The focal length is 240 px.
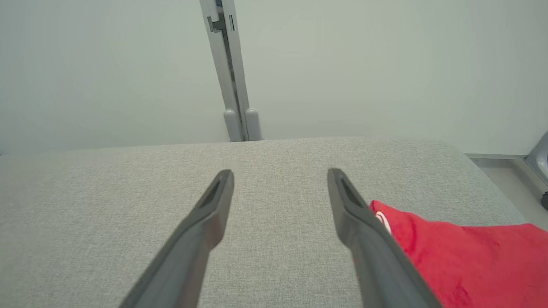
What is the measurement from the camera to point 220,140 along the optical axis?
33.25 inches

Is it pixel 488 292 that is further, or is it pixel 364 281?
pixel 488 292

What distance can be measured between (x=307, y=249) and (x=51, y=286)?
0.935ft

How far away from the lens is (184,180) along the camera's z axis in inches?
14.03

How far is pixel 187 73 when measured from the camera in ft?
2.254

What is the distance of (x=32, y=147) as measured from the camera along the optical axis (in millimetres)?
865

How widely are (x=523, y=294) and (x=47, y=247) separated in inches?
20.00

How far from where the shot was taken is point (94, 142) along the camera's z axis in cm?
84.7

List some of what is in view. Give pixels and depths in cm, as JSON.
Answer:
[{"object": "folded red garment", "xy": [468, 268], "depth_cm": 21.9}]

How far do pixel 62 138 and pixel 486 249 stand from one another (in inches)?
46.08

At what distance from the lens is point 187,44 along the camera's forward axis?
2.084 feet

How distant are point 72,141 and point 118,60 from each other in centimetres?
42.0

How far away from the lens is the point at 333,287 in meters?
0.234

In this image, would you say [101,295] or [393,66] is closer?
[101,295]

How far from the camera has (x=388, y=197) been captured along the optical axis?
31.7 centimetres

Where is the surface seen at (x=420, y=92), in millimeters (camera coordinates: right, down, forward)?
(432, -180, 697)

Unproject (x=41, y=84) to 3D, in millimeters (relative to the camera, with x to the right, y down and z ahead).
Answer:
(-721, -216, 697)

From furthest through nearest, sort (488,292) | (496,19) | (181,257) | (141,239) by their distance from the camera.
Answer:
(496,19) → (141,239) → (488,292) → (181,257)
